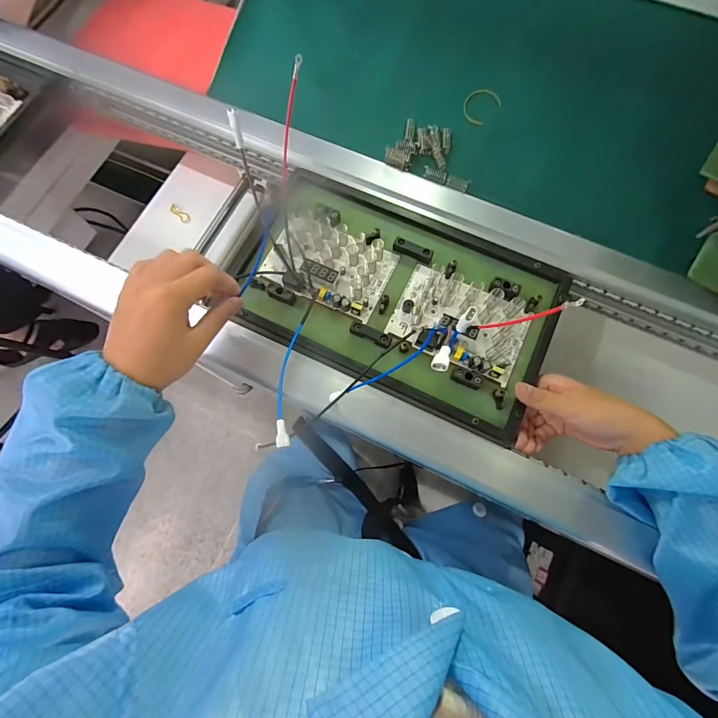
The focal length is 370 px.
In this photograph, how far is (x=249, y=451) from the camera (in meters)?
1.12

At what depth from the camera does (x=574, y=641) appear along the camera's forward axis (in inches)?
9.91

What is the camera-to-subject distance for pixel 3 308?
2.971 feet

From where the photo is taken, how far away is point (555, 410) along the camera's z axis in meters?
0.36

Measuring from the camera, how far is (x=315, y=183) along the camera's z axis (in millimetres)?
438

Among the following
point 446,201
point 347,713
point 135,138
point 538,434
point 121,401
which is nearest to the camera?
point 347,713

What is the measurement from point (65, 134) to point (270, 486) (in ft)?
2.16

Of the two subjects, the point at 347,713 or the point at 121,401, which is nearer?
the point at 347,713

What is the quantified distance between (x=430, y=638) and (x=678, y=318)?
410 millimetres

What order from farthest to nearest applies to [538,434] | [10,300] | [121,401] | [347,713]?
[10,300]
[538,434]
[121,401]
[347,713]

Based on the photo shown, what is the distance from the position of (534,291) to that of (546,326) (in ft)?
0.13

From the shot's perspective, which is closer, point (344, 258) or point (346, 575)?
point (346, 575)

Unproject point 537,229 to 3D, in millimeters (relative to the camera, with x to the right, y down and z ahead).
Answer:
(206, -149, 430)

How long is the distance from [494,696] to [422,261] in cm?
35.8

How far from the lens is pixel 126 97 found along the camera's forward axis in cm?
49.3

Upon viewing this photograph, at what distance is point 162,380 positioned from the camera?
288 mm

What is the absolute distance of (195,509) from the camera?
1079mm

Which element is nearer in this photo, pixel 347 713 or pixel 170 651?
pixel 347 713

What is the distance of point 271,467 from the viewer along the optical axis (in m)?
0.59

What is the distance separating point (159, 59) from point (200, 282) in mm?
532

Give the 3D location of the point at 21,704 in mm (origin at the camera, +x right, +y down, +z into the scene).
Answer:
(-141, 144, 156)

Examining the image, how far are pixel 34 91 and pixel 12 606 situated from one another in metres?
0.60

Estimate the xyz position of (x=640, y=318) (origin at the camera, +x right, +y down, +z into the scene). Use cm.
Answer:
(31.9, -4.5, 42.3)
